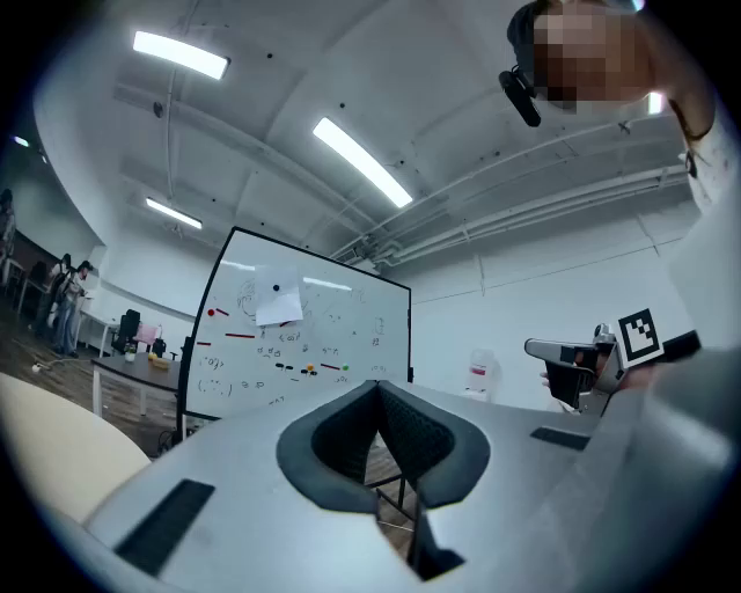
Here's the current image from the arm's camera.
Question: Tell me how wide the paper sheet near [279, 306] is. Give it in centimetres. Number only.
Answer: 20.2

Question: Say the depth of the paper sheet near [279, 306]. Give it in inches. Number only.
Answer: 30.7

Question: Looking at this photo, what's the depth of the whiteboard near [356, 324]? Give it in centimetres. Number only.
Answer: 97.9

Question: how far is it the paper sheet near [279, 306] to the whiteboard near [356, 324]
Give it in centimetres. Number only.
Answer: 42.0

